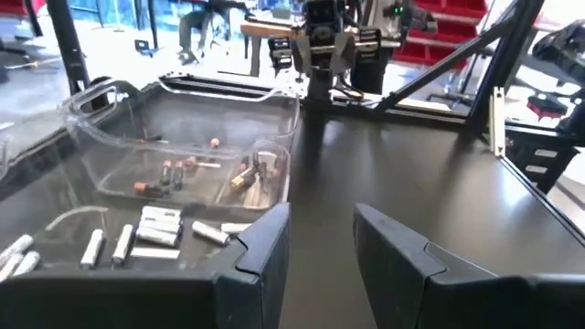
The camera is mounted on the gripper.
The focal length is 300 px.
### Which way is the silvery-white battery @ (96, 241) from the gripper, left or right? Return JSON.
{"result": "left"}

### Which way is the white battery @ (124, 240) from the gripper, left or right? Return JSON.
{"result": "left"}

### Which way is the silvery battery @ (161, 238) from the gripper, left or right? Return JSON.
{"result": "left"}

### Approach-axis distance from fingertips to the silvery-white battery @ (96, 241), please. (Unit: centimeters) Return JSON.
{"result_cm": 15.0}

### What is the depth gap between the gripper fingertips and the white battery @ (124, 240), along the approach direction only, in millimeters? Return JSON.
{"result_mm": 151}

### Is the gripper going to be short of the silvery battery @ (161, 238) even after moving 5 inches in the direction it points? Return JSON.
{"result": true}

